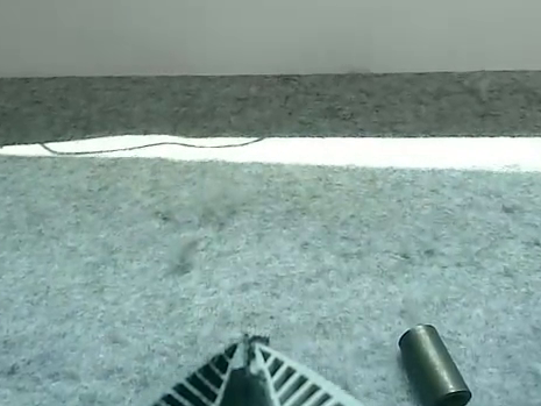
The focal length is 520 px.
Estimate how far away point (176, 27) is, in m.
0.422
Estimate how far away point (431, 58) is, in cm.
42.6
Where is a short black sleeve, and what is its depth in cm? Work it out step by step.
Location: (434, 369)
Opposite edges: (410, 382), (452, 359)
Span in pixels = sqrt((452 - 410)**2 + (382 - 359)**2) = 48 px
True span ~ 2.0 cm
Distance = focal length * true span / span in pixels = 520 * 2.0 / 48 = 21.7 cm
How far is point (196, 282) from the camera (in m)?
0.274
